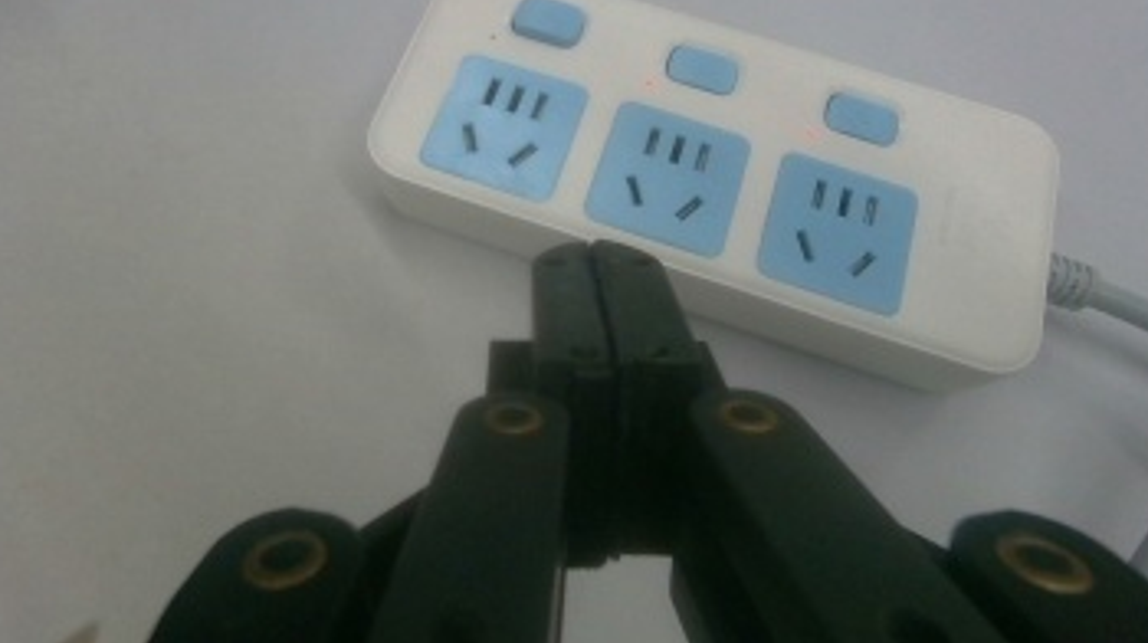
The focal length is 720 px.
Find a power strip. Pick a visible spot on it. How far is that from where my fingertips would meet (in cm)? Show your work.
Where the fingertips would meet: at (583, 293), depth ≈ 11.2 cm
Power strip: at (834, 195), depth ≈ 17.2 cm
Forward = object depth - fingertip depth = 17.2 - 11.2 = 6.0 cm
Right of the fingertips ≈ 6.6 cm
Down from the fingertips ≈ -2.0 cm
Distance = √(forward² + right² + down²) = √(6.0² + 6.6² + (-2.0)²) = 9.1 cm
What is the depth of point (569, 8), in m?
0.187
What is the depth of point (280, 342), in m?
0.188
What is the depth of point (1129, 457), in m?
0.182
